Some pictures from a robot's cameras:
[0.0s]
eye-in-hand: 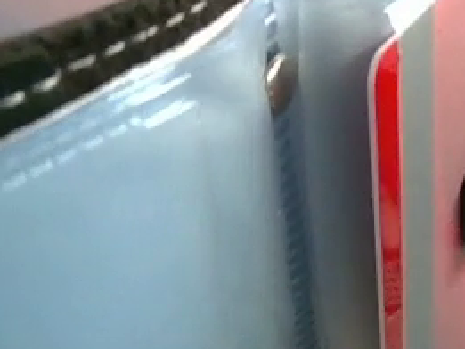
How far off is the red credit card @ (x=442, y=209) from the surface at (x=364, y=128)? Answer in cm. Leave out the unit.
2.7

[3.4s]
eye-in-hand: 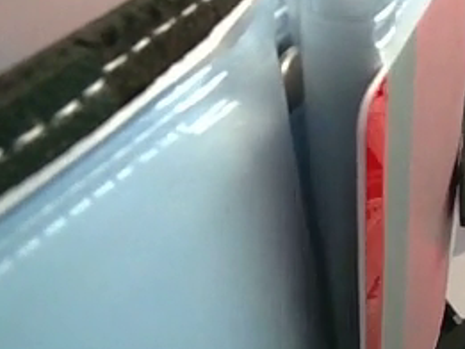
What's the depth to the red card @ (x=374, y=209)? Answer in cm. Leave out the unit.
8.7

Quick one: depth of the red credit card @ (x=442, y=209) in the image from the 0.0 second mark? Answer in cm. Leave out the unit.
9.6

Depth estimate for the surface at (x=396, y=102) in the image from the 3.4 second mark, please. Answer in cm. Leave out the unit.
7.6

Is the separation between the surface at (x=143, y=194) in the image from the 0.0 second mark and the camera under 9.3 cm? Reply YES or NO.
YES.

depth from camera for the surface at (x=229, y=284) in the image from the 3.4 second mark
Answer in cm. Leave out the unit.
7.9

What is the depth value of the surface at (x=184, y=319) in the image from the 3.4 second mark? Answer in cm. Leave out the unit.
7.5

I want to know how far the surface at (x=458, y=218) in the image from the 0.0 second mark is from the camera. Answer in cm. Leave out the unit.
10.3

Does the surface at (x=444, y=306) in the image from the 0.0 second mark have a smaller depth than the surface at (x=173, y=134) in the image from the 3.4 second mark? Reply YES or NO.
NO.

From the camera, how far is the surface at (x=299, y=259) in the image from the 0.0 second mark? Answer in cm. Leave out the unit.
8.9

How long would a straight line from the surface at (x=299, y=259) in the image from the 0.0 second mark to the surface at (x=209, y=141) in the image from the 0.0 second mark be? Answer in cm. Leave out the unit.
2.5

